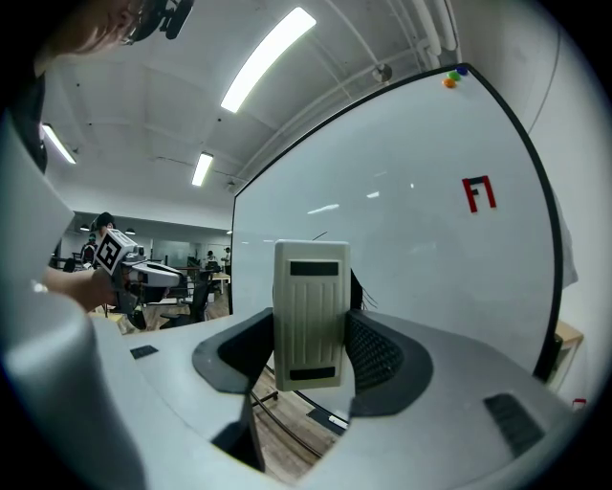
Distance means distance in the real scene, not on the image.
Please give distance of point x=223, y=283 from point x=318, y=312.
~5.97 metres
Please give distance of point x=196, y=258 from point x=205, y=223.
~1.58 metres
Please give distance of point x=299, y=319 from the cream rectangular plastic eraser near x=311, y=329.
~0.01 metres
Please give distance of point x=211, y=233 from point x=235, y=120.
~4.13 metres
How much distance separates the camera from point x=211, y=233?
~4.89 metres
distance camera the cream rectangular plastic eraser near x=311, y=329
~0.09 metres
